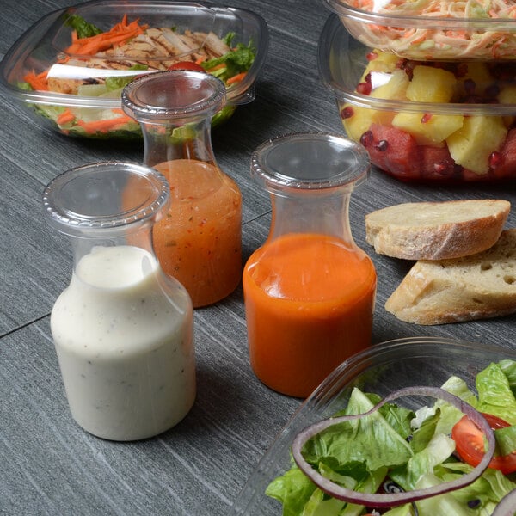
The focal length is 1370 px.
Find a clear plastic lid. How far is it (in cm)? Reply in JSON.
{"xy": [105, 199], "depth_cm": 54.2}
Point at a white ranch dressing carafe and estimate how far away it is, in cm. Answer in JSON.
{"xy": [120, 306], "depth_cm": 53.5}
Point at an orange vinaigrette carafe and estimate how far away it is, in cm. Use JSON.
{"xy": [307, 265], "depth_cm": 57.0}
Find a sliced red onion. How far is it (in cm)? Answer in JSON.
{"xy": [406, 494], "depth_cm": 48.5}
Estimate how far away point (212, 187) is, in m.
0.628
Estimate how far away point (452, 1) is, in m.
0.704
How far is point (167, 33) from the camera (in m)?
0.846
